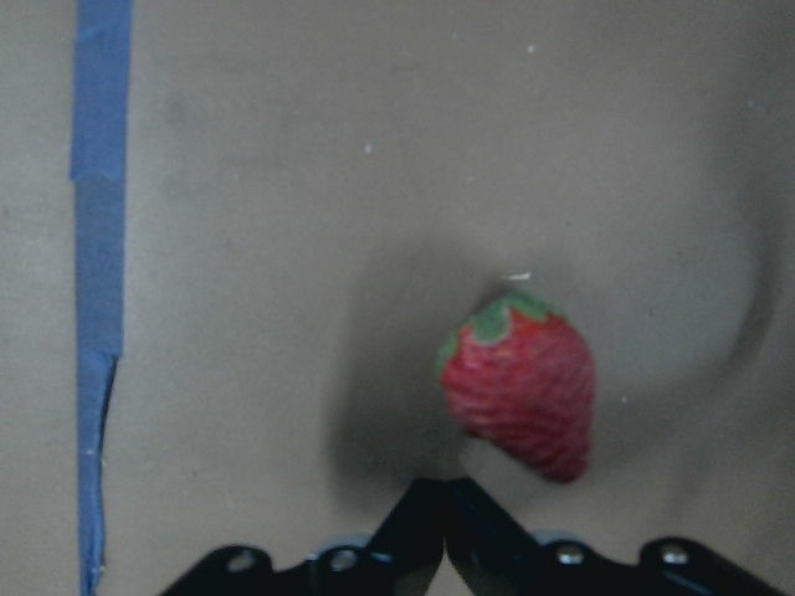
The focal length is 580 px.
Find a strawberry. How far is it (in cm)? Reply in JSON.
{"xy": [514, 371], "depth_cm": 12.5}
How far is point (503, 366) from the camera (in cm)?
12.6
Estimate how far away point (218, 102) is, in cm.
11.4
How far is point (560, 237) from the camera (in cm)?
12.7
